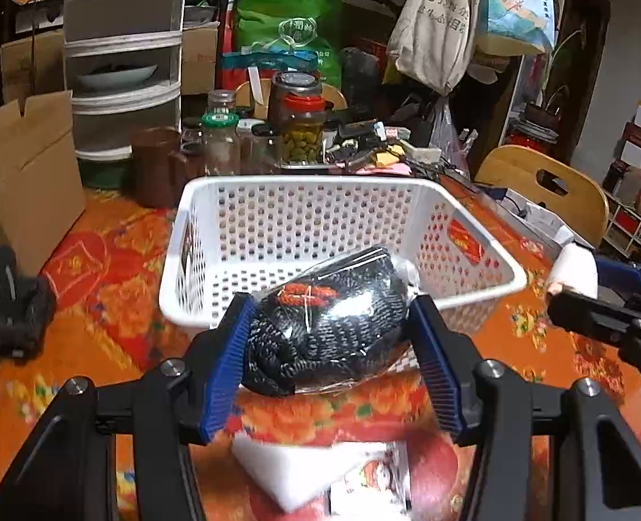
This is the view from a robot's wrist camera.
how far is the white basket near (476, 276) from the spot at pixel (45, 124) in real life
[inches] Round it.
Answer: Close to 22 in.
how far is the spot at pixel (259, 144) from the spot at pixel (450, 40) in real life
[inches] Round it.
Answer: Close to 25 in.
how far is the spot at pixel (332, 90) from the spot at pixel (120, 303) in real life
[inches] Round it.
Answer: Close to 38 in.
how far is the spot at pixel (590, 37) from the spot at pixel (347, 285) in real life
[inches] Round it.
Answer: Close to 132 in.
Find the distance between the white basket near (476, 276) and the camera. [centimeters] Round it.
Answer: Approximately 34 cm.
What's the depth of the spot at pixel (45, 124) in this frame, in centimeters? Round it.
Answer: That's 32 cm.
